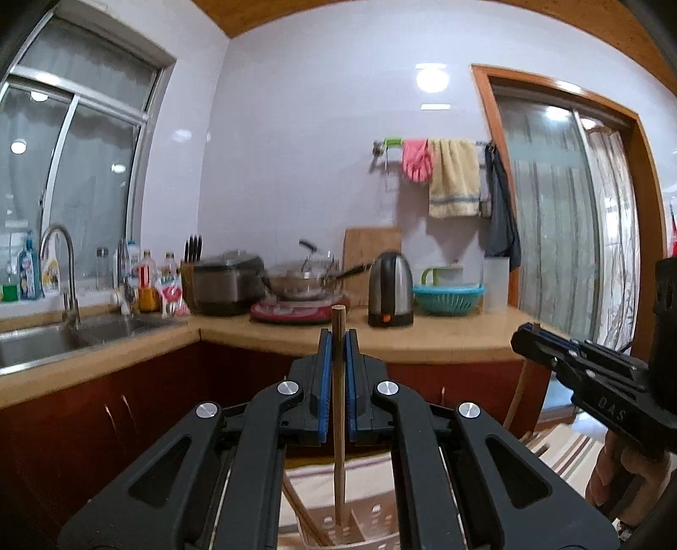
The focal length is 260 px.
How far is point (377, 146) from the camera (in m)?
1.08
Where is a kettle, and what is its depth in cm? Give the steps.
Pixel: (389, 292)
Edge pixels: (390, 251), (390, 327)
Span in pixels = 327 - 251 = 76 px
Actual span ≈ 22.4 cm
Distance from the camera = focal length · actual span / span in pixels = 260 · 22.4 / 76 = 76.6 cm
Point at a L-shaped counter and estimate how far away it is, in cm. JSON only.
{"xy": [444, 339], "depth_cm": 62.5}
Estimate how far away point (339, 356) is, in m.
0.11
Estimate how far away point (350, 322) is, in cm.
85.0
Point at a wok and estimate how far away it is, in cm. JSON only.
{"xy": [305, 284], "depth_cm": 87.1}
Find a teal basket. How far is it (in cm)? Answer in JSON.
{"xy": [449, 296], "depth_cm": 82.2}
